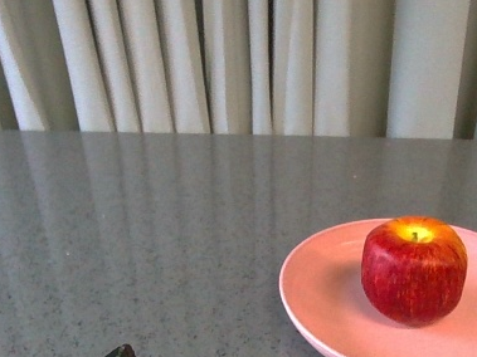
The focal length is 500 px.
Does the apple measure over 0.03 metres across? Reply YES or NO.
YES
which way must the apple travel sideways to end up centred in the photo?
Left
